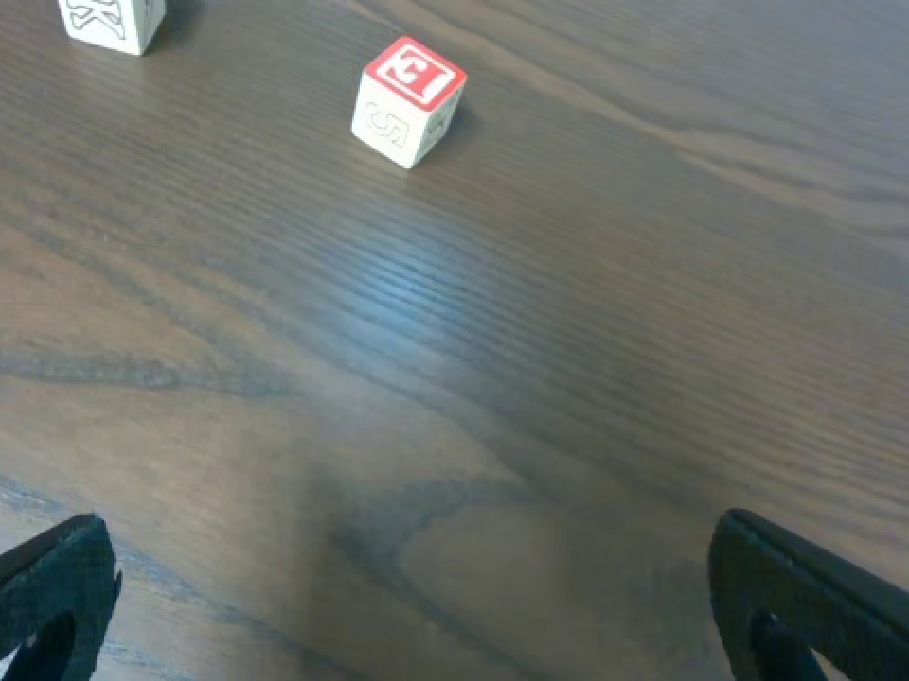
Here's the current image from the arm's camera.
**the block at pixel column 413, row 82, width
Use centimeters. A rough figure will do. Answer in JSON.**
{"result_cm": 4}

**Depth estimate for the block at pixel column 413, row 82, please. Use centimeters. A rough figure will do. Answer in JSON.**
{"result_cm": 22}

